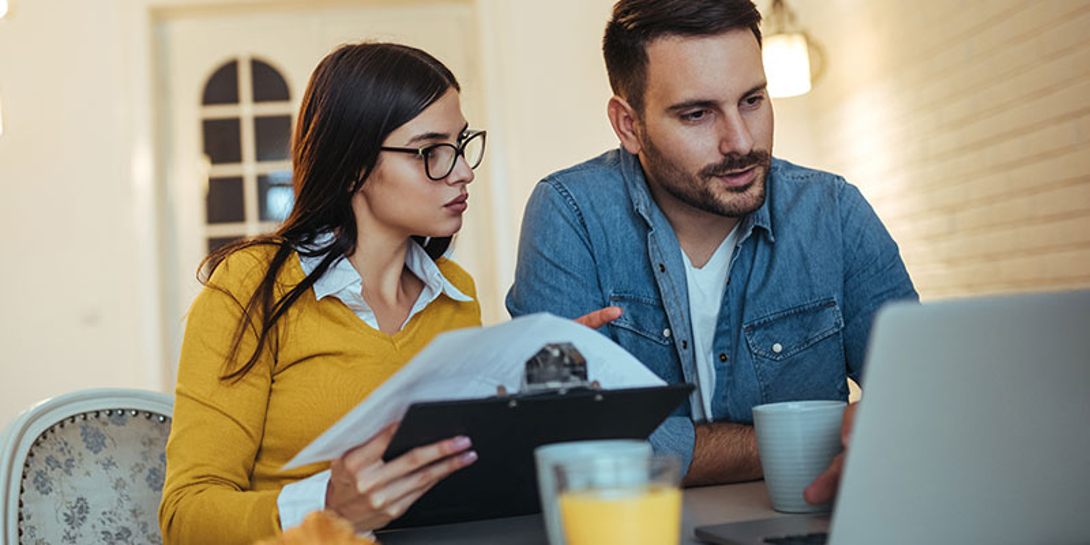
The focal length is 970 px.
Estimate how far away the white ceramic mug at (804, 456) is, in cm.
92.4
